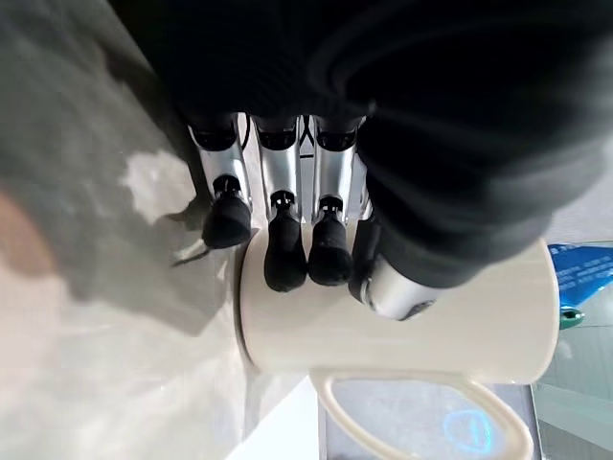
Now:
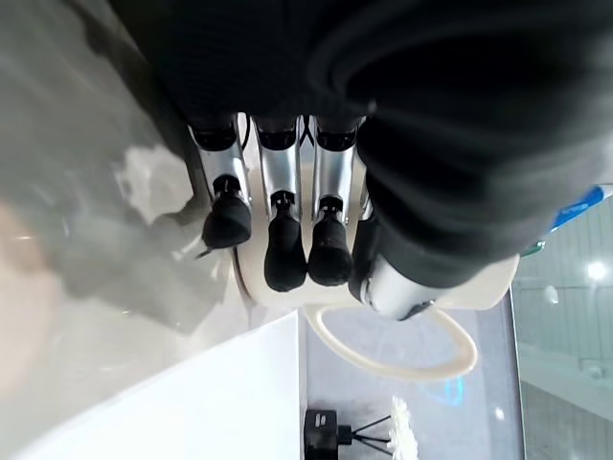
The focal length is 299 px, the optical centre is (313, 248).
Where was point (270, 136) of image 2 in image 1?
on the gripper
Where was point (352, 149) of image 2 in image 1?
on the gripper
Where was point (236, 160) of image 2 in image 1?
on the gripper
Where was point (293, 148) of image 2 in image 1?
on the gripper
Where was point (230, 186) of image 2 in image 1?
on the gripper
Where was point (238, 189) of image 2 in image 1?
on the gripper
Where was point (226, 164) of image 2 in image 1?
on the gripper
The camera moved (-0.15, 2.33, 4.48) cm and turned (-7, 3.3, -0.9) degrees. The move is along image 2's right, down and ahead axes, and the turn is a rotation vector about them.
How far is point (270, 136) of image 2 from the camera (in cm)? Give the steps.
In image 1: it moves with the camera, so can't triangulate
Depth by eye ≈ 11.3 cm
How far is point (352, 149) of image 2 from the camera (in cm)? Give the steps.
In image 1: it moves with the camera, so can't triangulate
Depth by eye ≈ 11.2 cm
